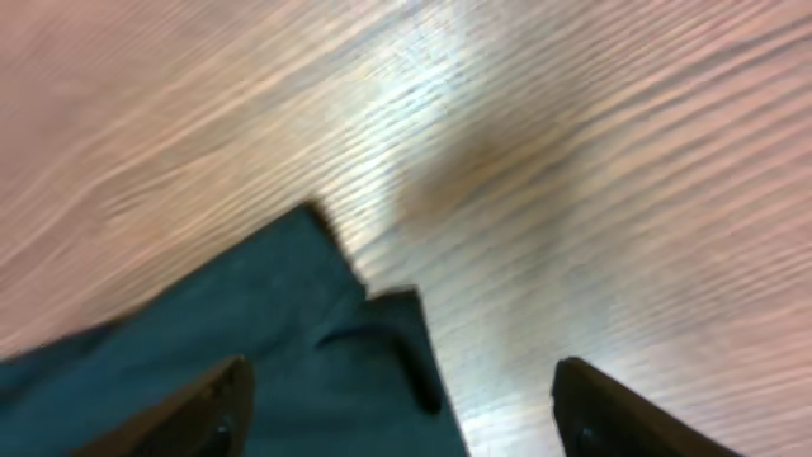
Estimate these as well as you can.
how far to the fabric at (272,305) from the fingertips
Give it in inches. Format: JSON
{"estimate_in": 6.4}
